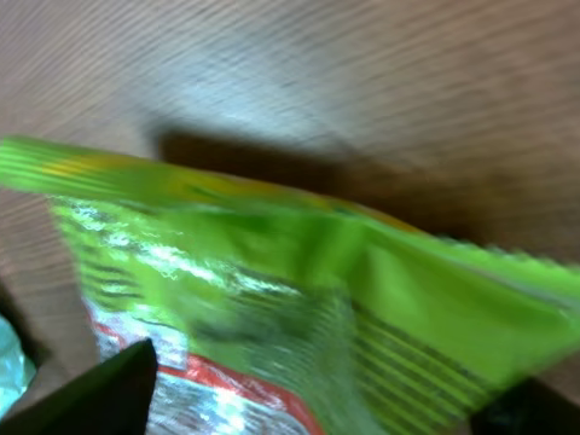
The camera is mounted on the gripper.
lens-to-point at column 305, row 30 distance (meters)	0.092
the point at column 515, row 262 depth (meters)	0.080
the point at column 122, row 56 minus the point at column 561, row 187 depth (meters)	0.049
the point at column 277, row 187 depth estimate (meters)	0.097
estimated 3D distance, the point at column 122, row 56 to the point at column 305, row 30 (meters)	0.065
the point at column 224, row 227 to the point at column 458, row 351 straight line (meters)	0.061
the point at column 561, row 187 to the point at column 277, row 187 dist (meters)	0.061
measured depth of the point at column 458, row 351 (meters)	0.080
